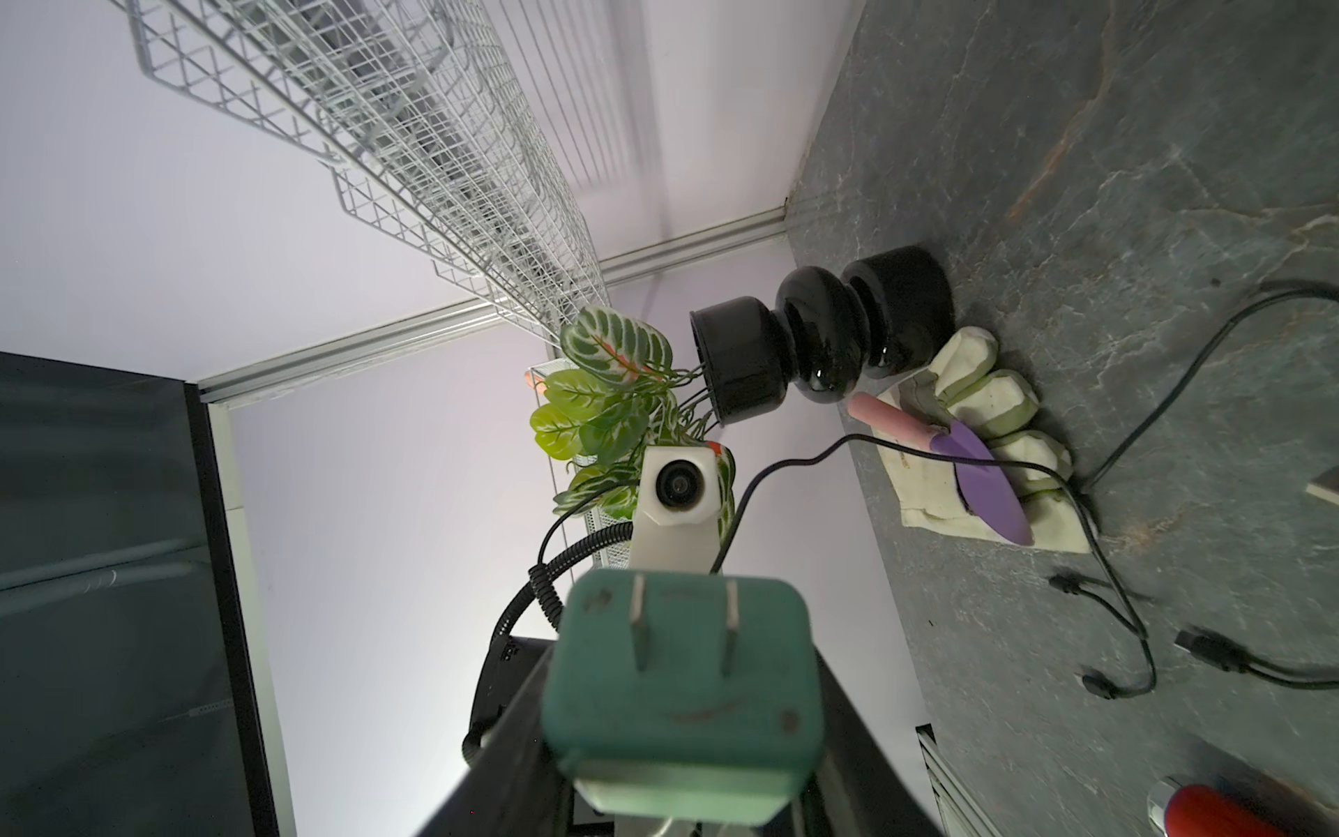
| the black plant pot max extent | 18 cm |
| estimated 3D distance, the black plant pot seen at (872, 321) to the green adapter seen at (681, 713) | 34 cm |
